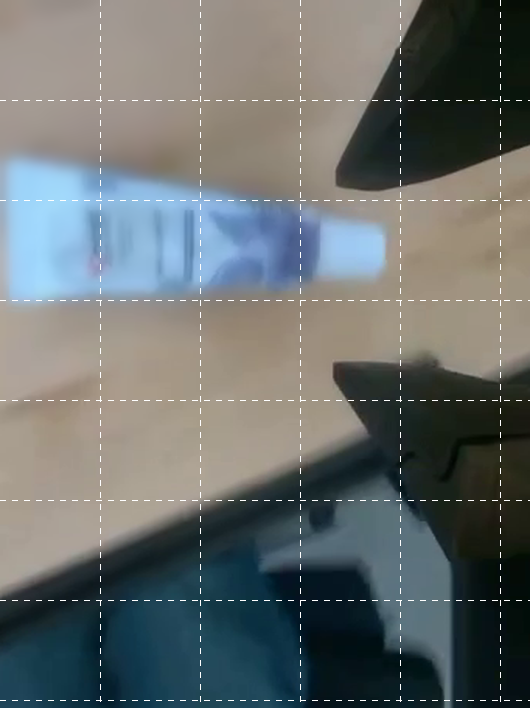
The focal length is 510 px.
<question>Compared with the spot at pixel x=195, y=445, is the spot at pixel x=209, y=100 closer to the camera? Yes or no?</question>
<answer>yes</answer>
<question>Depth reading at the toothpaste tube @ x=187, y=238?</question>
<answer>approx. 13.2cm</answer>
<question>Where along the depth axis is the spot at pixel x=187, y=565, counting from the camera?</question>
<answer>approx. 18.0cm</answer>
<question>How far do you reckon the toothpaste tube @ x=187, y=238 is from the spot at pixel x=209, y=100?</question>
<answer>approx. 4.2cm</answer>
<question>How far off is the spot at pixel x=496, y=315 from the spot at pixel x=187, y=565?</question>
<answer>approx. 14.0cm</answer>
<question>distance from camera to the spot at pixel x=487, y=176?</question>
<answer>approx. 16.2cm</answer>
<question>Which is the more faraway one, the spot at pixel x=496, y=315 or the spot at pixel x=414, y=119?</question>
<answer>the spot at pixel x=496, y=315</answer>
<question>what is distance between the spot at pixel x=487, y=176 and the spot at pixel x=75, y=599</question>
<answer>approx. 19.6cm</answer>
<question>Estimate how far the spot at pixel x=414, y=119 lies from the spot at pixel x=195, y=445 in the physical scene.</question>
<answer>approx. 12.4cm</answer>
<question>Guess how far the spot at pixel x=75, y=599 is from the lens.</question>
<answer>approx. 17.4cm</answer>
